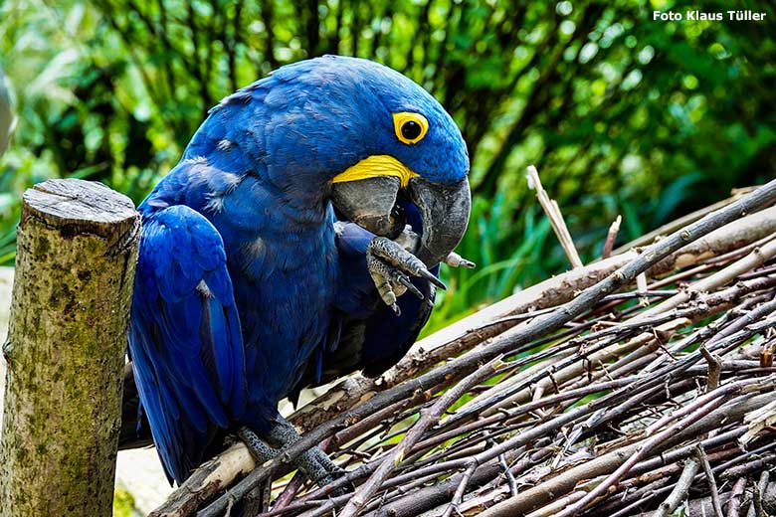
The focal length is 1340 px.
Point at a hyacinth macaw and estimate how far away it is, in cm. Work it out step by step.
Location: (291, 253)
Edge pixels: (159, 455), (404, 77)
Span in pixels = √((404 − 159)² + (455 − 77)²) = 450 px
True span ≈ 29.0 cm
Distance from the camera = focal length × true span / span in pixels = 1340 × 29.0 / 450 = 86.4 cm
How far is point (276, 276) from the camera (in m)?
0.875
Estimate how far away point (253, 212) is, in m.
0.858
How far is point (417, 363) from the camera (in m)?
0.943
